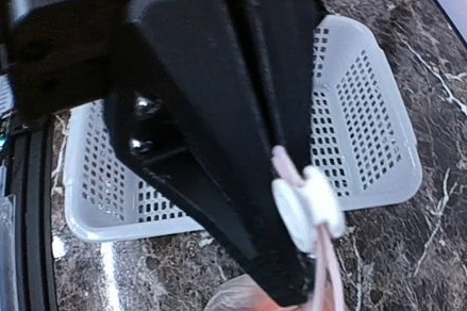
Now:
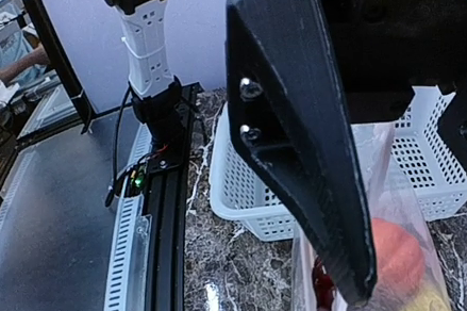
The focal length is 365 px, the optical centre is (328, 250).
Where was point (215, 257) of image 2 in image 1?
[85, 253]
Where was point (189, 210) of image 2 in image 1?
[55, 187]
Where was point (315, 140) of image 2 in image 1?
moved
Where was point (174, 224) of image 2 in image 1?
[40, 207]
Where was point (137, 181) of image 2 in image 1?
[1, 142]
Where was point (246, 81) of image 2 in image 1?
moved
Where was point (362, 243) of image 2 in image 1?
moved
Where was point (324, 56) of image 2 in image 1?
moved
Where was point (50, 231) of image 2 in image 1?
out of view
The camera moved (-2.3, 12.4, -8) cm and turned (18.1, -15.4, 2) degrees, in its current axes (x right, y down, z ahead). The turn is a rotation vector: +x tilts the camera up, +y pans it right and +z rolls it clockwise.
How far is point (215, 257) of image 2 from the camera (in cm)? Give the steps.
In image 1: (85, 253)
Lens distortion: too large to triangulate
Estimated depth ≈ 48.1 cm
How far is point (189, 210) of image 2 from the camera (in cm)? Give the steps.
In image 1: (55, 187)
Lens distortion: too large to triangulate
Estimated depth ≈ 53.4 cm
